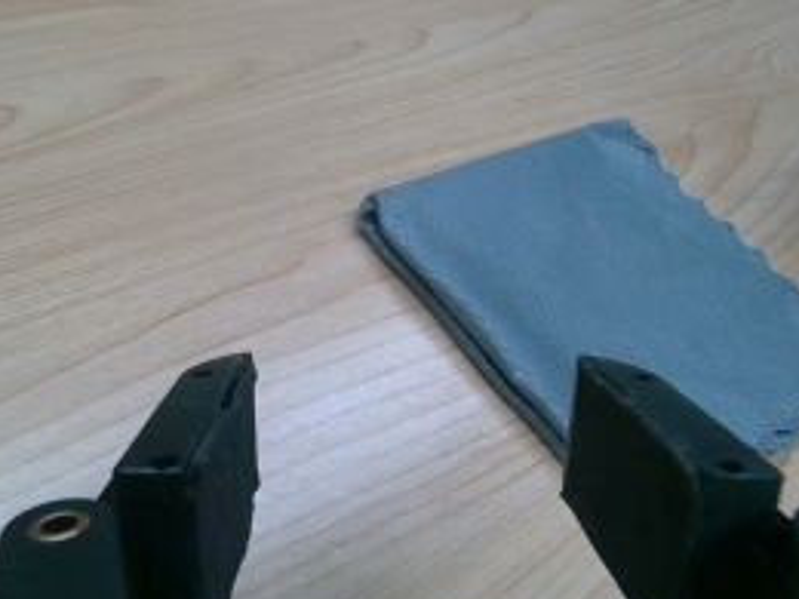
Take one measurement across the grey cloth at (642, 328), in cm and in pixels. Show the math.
Actual span ~ 13.0 cm
Opposite edges: (447, 170), (788, 447)
Apparent span = sqrt((788 - 447)**2 + (447 - 170)**2) = 439 px
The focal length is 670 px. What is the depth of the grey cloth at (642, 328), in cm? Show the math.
Distance = focal length * actual span / apparent span = 670 * 13.0 / 439 = 19.8 cm
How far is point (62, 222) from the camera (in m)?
0.18
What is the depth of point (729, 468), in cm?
7.0
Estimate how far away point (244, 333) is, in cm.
17.2
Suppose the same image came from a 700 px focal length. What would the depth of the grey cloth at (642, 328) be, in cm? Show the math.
Distance = focal length * actual span / apparent span = 700 * 13.0 / 439 = 20.7 cm
